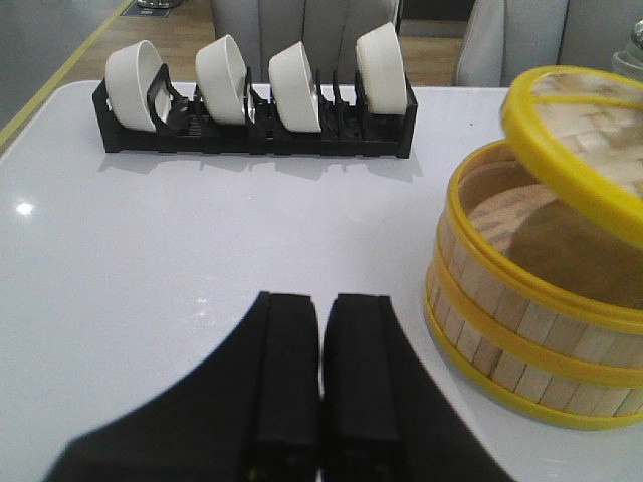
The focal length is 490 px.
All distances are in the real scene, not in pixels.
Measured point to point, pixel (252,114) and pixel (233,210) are 163 mm apart.
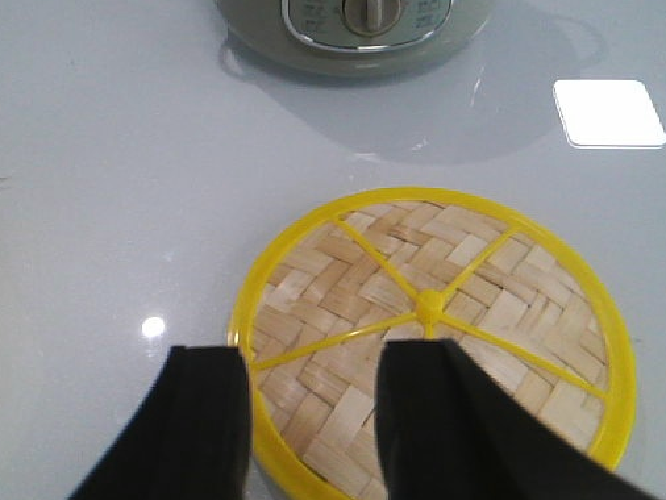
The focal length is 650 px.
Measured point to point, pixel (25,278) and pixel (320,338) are 198 mm apart.
